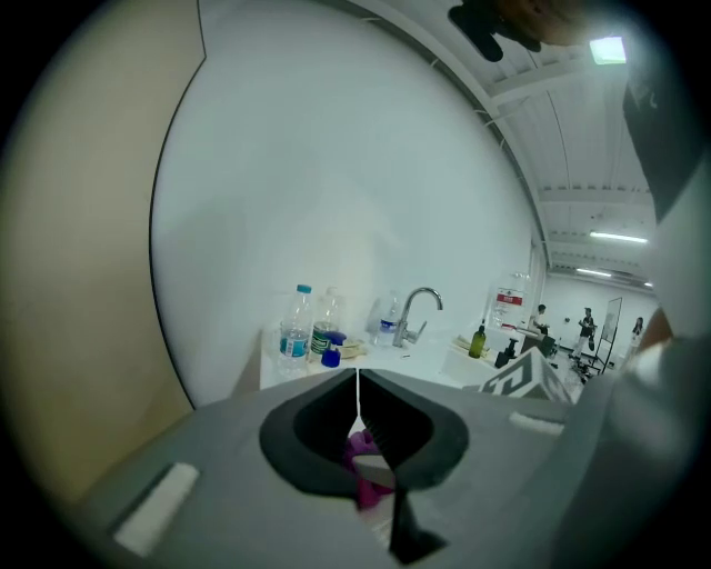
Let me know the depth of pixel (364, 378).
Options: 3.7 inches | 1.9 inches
3.7 inches
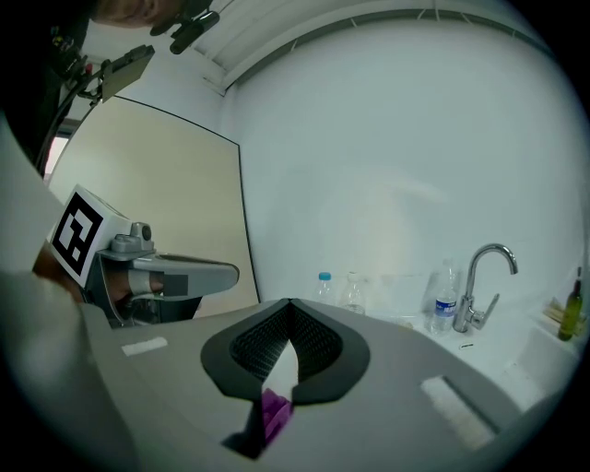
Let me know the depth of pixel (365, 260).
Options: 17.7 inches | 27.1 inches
17.7 inches
